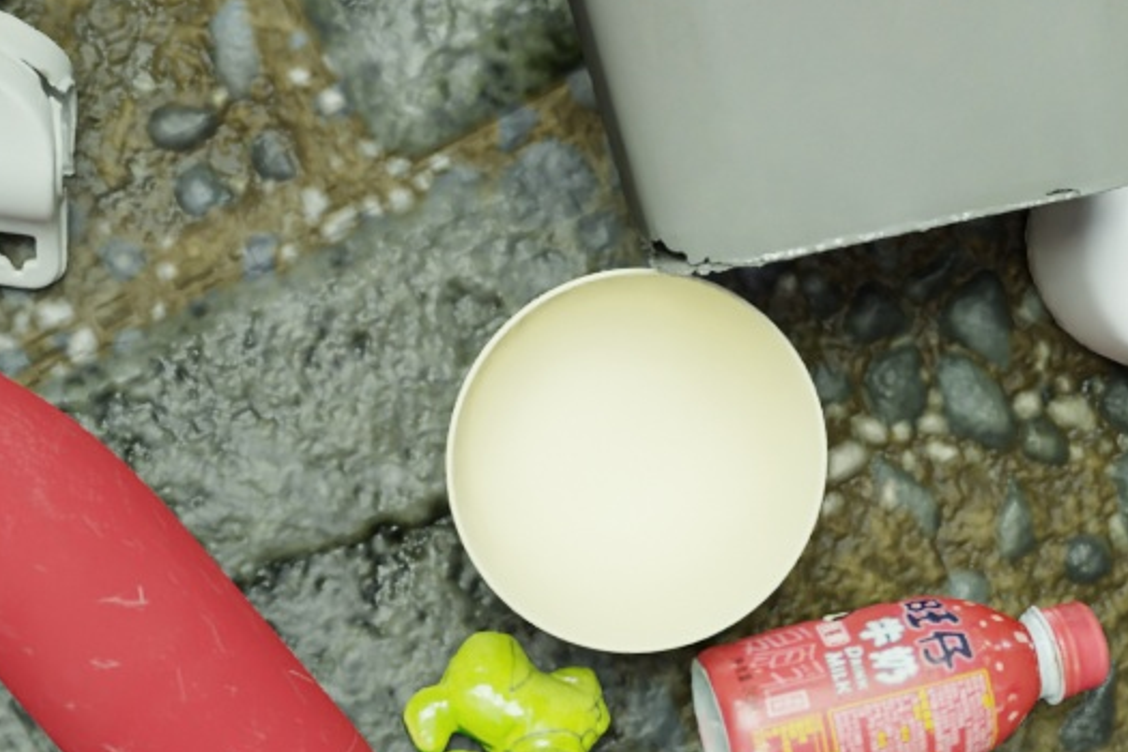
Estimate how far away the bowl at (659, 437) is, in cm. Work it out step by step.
Endpoints: (444, 459), (828, 459)
Physical size ≈ 12.4 cm
Apparent size = 828 − 444 = 384 px
Focal length ≈ 1970 px
Depth = focal length × physical size / apparent size = 1970 × 12.4 / 384 = 63.6 cm
